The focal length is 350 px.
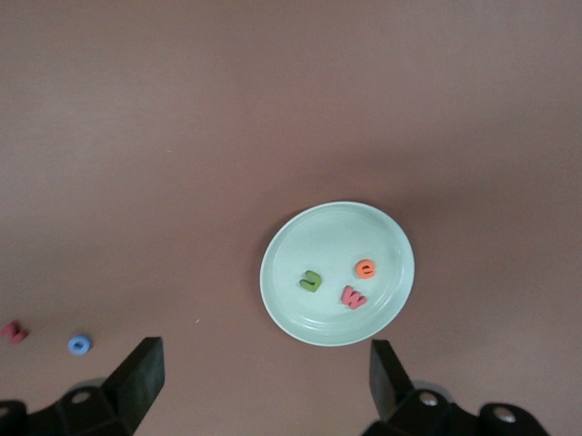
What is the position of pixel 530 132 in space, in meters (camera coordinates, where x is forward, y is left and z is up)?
(0.441, -0.301, 0.111)

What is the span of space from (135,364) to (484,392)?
0.593 meters

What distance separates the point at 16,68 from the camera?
36.7 cm

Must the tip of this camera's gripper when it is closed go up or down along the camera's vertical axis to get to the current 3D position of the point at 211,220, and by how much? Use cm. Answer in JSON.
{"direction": "up", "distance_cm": 5.9}

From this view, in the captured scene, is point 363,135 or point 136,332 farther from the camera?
point 136,332

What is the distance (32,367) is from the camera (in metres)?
0.458

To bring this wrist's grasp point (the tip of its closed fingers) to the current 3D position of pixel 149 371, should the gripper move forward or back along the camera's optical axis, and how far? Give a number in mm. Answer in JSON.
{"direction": "back", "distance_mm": 29}

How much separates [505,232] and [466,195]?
0.082 m

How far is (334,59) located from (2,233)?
0.436m

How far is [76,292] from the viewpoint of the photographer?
1.437ft

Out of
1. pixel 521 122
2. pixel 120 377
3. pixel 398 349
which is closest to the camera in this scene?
pixel 120 377

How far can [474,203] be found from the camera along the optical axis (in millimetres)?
459

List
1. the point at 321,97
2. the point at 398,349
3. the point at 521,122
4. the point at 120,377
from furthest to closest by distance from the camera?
1. the point at 398,349
2. the point at 521,122
3. the point at 321,97
4. the point at 120,377

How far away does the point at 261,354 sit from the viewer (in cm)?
48.9

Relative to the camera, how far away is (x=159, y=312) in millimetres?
457

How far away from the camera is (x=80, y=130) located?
389 millimetres

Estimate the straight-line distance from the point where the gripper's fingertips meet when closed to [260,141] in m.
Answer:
0.292

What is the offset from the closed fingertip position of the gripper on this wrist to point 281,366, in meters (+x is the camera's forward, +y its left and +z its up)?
(0.333, 0.006, -0.149)

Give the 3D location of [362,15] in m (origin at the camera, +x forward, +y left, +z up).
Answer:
(0.387, -0.077, 0.226)

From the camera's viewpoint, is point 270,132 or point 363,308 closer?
point 270,132

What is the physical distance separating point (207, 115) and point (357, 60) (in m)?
0.182

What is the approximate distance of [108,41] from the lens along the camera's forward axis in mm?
369

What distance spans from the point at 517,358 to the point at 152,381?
58.2cm

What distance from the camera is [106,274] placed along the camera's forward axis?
43.6 centimetres

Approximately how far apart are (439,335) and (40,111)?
0.581m

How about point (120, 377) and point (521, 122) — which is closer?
point (120, 377)

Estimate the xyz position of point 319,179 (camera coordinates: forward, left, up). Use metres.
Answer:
(0.431, -0.032, 0.049)
